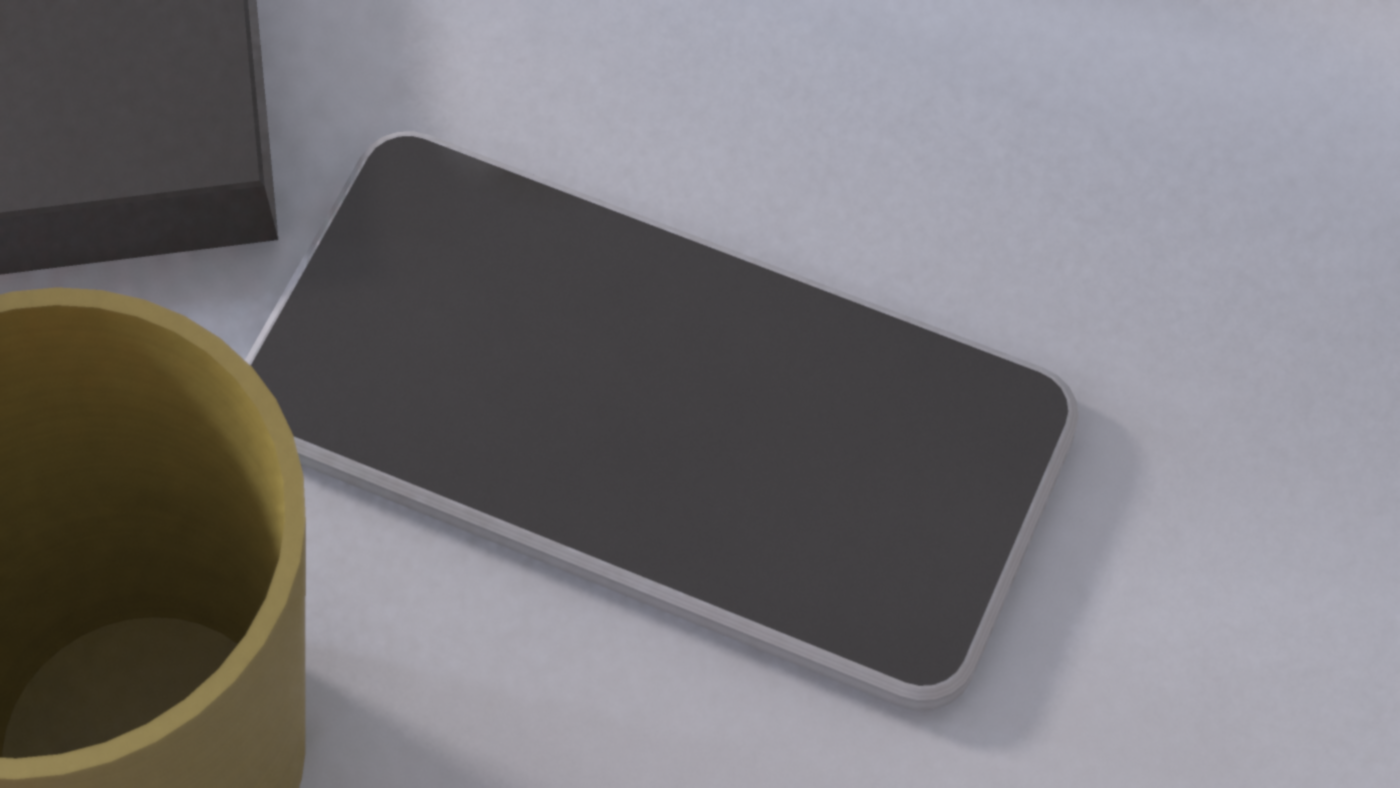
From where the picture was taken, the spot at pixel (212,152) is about 56.4 centimetres away.
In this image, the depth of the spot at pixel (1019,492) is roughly 54.7 centimetres.
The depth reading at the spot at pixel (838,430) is 55.3 centimetres.
